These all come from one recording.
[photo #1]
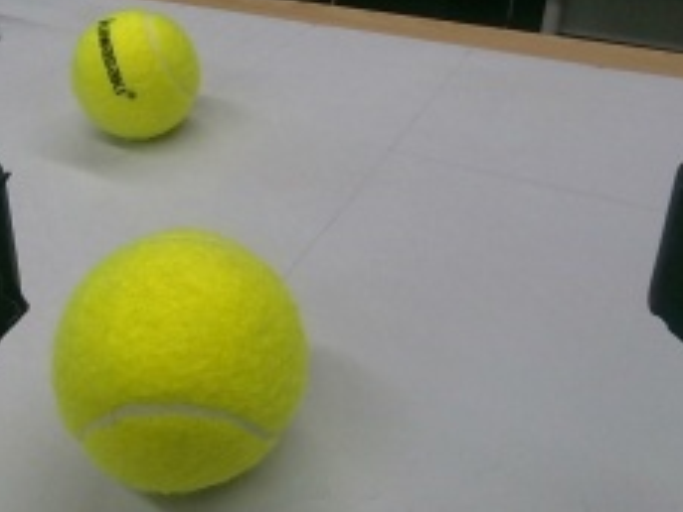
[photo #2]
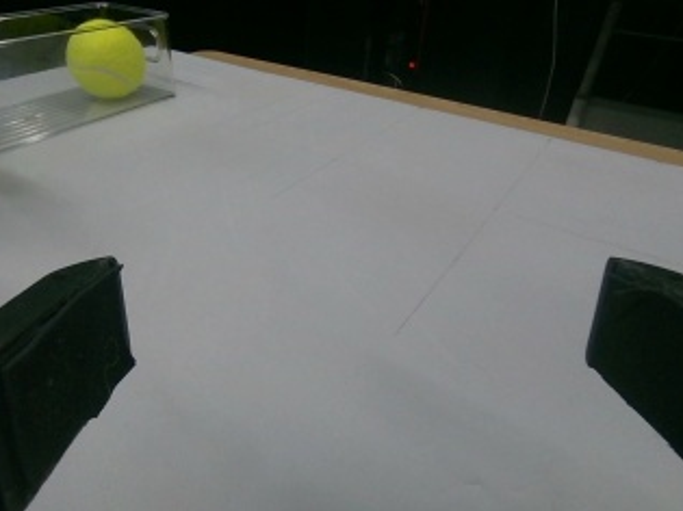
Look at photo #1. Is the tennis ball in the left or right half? left
